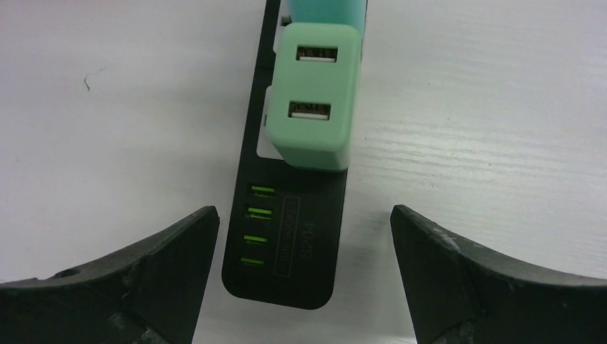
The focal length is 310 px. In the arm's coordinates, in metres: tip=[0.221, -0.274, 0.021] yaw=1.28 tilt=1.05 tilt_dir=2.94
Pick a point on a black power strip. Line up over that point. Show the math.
Black power strip: pixel (287, 206)
Going straight down, the gripper lands at: (304, 211)
Offset right in the picture ≈ -0.005 m
Offset up in the picture ≈ 0.002 m
Picture right, in the arm's axes = (cos(yaw), sin(yaw)) = (cos(1.28), sin(1.28)) = (0.287, 0.958)
Picture up, in the arm's axes = (-sin(yaw), cos(yaw)) = (-0.958, 0.287)
Move = offset right × picture right + offset up × picture up = -0.005 × (0.287, 0.958) + 0.002 × (-0.958, 0.287) = (-0.003, -0.004) m
New position = tip + move = (0.221, -0.274) + (-0.003, -0.004) = (0.218, -0.278) m
Distance to move = √((-0.003)² + (-0.004)²) = 0.005 m
Already lined up (within 0.02 m)? 0.005 < 0.02, so yes
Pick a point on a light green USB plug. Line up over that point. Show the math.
Light green USB plug: pixel (317, 66)
Going straight down, the gripper lands at: (304, 211)
Offset right in the picture ≈ 0.014 m
Offset up in the picture ≈ 0.039 m
Picture right, in the arm's axes = (cos(yaw), sin(yaw)) = (cos(1.28), sin(1.28)) = (0.287, 0.958)
Picture up, in the arm's axes = (-sin(yaw), cos(yaw)) = (-0.958, 0.287)
Move = offset right × picture right + offset up × picture up = 0.014 × (0.287, 0.958) + 0.039 × (-0.958, 0.287) = (-0.033, 0.025) m
New position = tip + move = (0.221, -0.274) + (-0.033, 0.025) = (0.188, -0.249) m
Distance to move = √((-0.033)² + 0.025²) = 0.041 m
Already lined up (within 0.02 m)? 0.041 ≥ 0.02, so no
